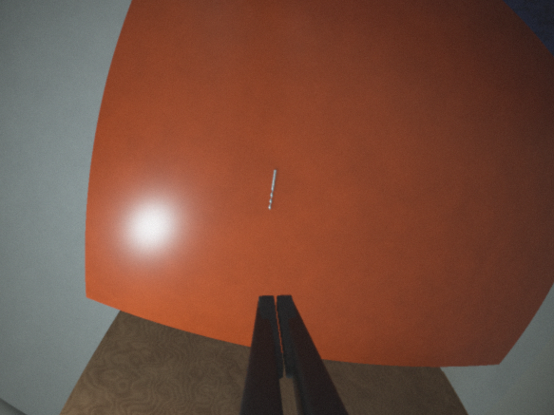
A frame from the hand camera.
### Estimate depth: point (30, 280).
1.374 m

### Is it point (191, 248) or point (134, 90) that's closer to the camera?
point (134, 90)

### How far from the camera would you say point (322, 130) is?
0.363 m

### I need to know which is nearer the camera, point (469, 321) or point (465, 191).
point (465, 191)

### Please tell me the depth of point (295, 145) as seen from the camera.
0.366 m

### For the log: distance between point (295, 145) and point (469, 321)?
0.576 m

